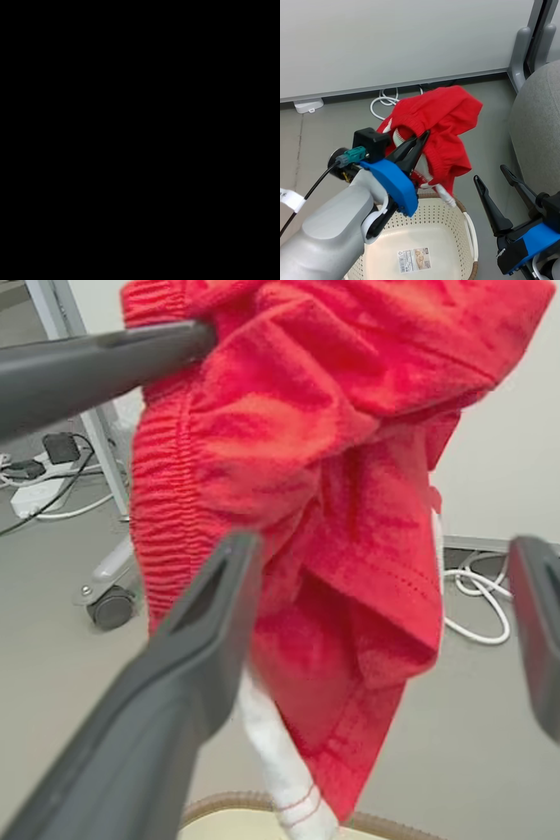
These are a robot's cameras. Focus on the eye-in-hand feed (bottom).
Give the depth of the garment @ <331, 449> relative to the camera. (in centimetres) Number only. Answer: 13.5
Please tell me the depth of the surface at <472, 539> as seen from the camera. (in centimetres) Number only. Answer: 79.8
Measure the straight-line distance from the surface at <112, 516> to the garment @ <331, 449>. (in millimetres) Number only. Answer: 1127
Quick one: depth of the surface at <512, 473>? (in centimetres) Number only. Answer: 71.1
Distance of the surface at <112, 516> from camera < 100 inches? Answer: Yep
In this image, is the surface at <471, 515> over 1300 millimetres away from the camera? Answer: Nope
